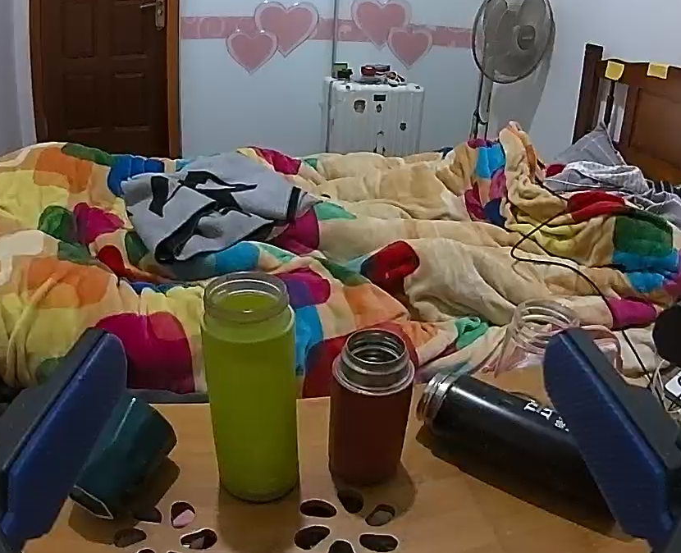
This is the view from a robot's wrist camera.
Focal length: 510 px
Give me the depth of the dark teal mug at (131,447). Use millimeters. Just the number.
342
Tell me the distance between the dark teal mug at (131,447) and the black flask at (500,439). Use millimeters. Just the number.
288
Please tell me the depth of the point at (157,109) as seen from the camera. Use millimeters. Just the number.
2599
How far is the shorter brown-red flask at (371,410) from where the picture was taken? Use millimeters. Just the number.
357
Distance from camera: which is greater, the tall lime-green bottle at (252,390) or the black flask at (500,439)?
black flask
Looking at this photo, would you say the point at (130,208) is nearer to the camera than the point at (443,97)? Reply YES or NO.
YES.
